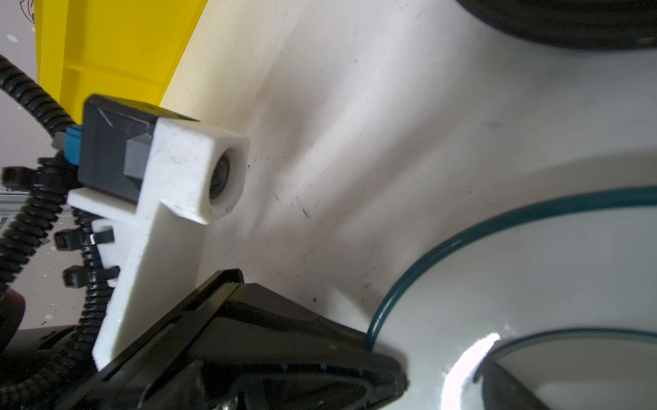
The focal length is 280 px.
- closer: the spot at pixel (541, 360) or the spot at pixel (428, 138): spot at pixel (541, 360)
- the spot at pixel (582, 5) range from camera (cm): 7.3
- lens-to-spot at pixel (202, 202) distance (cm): 9.9
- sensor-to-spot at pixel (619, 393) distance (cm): 7.3
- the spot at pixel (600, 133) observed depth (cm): 7.7
